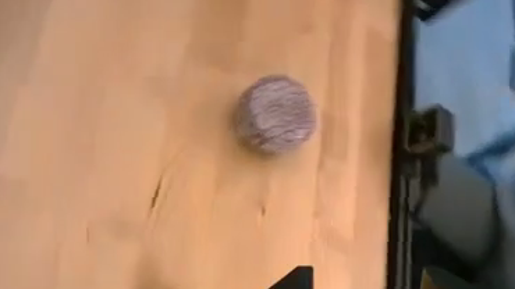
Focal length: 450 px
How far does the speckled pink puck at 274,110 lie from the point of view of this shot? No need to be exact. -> 37 cm
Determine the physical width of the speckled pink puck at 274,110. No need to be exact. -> 7 cm
